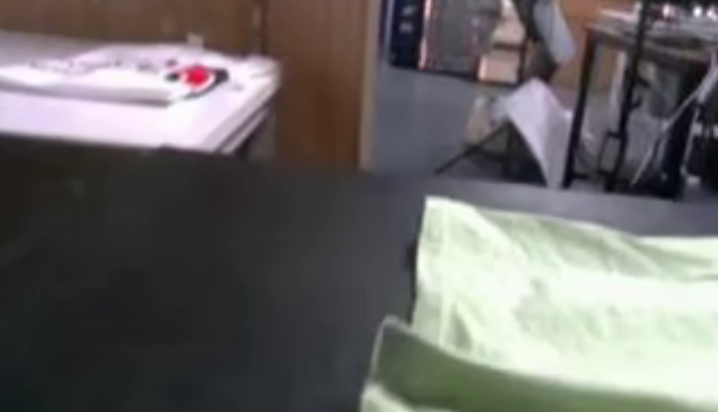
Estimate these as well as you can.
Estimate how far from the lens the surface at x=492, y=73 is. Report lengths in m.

6.126 m

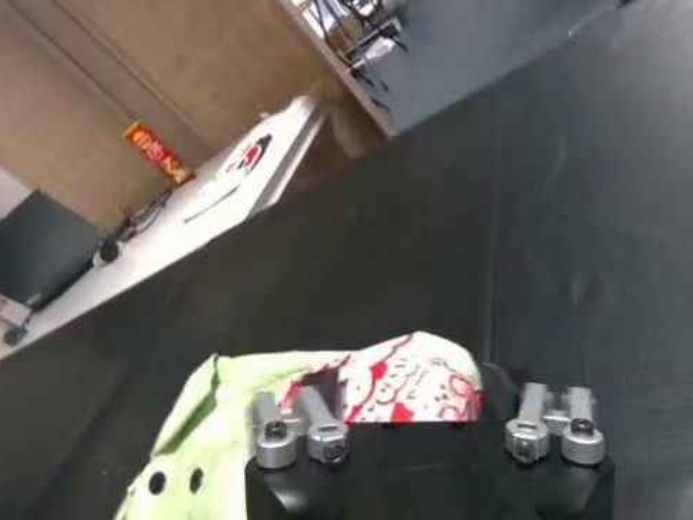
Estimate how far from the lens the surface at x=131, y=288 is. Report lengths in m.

0.939 m

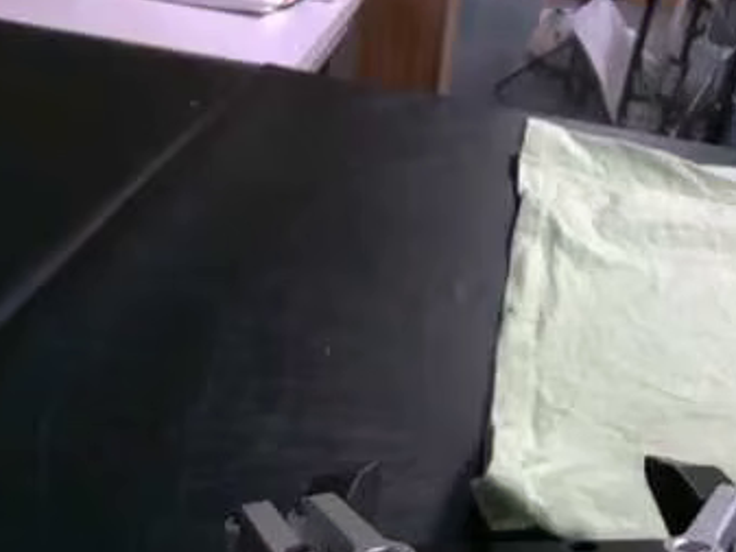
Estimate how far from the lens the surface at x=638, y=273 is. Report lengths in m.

0.399 m

